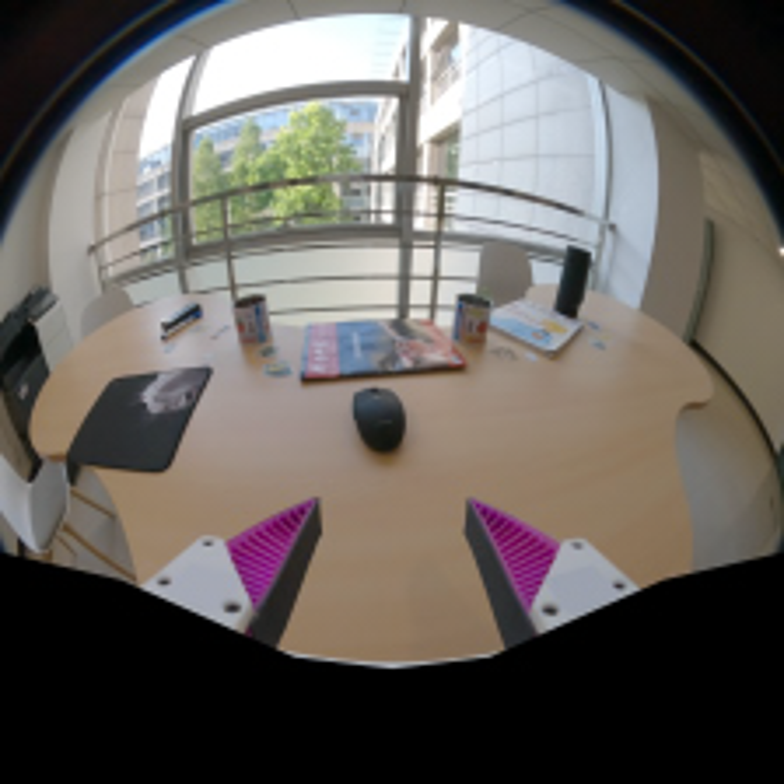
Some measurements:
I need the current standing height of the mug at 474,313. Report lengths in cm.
roughly 8.1 cm
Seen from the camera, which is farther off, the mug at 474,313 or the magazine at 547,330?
the magazine
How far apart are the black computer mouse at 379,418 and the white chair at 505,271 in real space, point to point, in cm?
roughly 140.0 cm
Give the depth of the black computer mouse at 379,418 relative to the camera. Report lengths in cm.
roughly 35.5 cm
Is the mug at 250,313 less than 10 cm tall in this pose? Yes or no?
yes
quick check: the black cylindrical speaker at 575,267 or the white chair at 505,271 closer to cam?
the black cylindrical speaker
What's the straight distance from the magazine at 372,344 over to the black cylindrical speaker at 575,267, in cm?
roughly 62.4 cm
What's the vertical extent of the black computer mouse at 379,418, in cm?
roughly 4.0 cm
